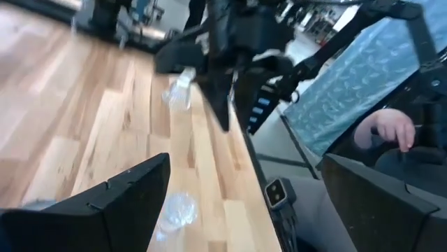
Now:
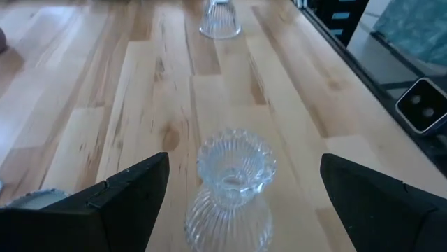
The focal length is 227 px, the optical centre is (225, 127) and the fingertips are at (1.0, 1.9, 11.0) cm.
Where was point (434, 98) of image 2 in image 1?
[280, 190]
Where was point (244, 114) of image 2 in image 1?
[180, 172]
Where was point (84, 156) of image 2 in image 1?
[61, 178]
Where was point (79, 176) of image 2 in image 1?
[57, 192]
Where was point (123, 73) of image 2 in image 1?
[98, 115]
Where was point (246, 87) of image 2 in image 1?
[184, 153]
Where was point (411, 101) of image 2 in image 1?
[271, 188]
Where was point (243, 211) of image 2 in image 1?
[174, 234]
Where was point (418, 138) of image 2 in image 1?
[271, 210]
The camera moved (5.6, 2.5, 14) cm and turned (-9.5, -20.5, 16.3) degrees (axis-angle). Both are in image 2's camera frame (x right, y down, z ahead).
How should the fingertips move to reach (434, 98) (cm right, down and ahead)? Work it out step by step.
Match in image 1: (280, 190)
Lens distortion: small
Without the rotation = (280, 190) rotated by (9.5, 20.5, -16.3) degrees = (388, 126)
Disparity in x = 388 − 434 = -46 px
Pixels from centre = 388 − 225 = 163 px
Depth = (focal length × move right − pixels from centre × move ahead) / disparity = (227 × 5.6 − 163 × 14) / (-46) = (1271.2 − 2282) / (-46) = -1010.8 / (-46) = 22.0 cm
Right of the camera ≈ 20.6 cm
Down from the camera ≈ -2.9 cm
From the fingertips = (right, down, depth) − fingertips = (20.6, -2.9, 22.0) − (1.0, 1.9, 11.0) = (19.6, -4.8, 11.0) cm
Between the fingers? no
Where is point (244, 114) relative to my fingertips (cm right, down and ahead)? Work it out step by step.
Match in image 1: (180, 172)
Lens distortion: small
Without the rotation = (180, 172) rotated by (9.5, 20.5, -16.3) degrees = (270, 133)
Disparity in x = 270 − 244 = 26 px
Pixels from centre = 270 − 225 = 45 px
Depth = (focal length × move right − pixels from centre × move ahead) / disparity = (227 × 5.6 − 45 × 14) / 26 = (1271.2 − 630) / 26 = 641.2 / 26 = 24.7 cm
Right of the camera = (x − centre x) × depth / focal length = (244 − 225) × 24.7 / 227 = 2.1 cm
Down from the camera = (y − centre y) × depth / focal length = (114 − 127) × 24.7 / 227 = -1.4 cm
From the fingertips = (right, down, depth) − fingertips = (2.1, -1.4, 24.7) − (1.0, 1.9, 11.0) = (1.1, -3.3, 13.7) cm
Between the fingers? no
